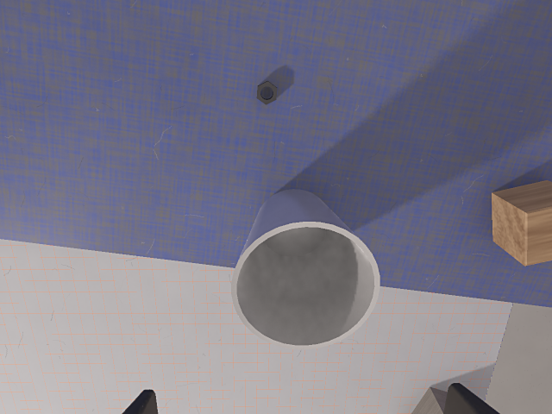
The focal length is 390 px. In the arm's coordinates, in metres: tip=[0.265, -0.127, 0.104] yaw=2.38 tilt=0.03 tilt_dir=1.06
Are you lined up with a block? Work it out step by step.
Block: pixel (524, 222)
Where the gripper would land: (279, 204)
Offset right in the image ~ 0.160 m
Offset up in the image ~ -0.007 m
Image right, in the arm's axes = (cos(yaw), sin(yaw)) = (cos(2.38), sin(2.38)) = (-0.724, 0.690)
Image up, in the arm's axes = (-sin(yaw), cos(yaw)) = (-0.690, -0.724)
Move = offset right * image right + offset up * image up = 0.160 * (-0.724, 0.690) + (-0.007) * (-0.690, -0.724) = (-0.111, 0.115) m
Target = tip + move = (0.265, -0.127) + (-0.111, 0.115) = (0.154, -0.012) m
Distance to move = sqrt((-0.111)**2 + 0.115**2) = 0.160 m
Lined up (within 0.02 m)? 0.160 >= 0.02, so no
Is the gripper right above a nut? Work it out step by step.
Nut: pixel (270, 99)
Where the gripper would land: (279, 204)
Offset right in the image ~ -0.005 m
Offset up in the image ~ 0.067 m
Image right, in the arm's axes = (cos(yaw), sin(yaw)) = (cos(2.38), sin(2.38)) = (-0.724, 0.690)
Image up, in the arm's axes = (-sin(yaw), cos(yaw)) = (-0.690, -0.724)
Move = offset right * image right + offset up * image up = -0.005 * (-0.724, 0.690) + 0.067 * (-0.690, -0.724) = (-0.043, -0.052) m
Target = tip + move = (0.265, -0.127) + (-0.043, -0.052) = (0.222, -0.179) m
Distance to move = sqrt((-0.043)**2 + (-0.052)**2) = 0.067 m
Lined up (within 0.02 m)? 0.067 >= 0.02, so no
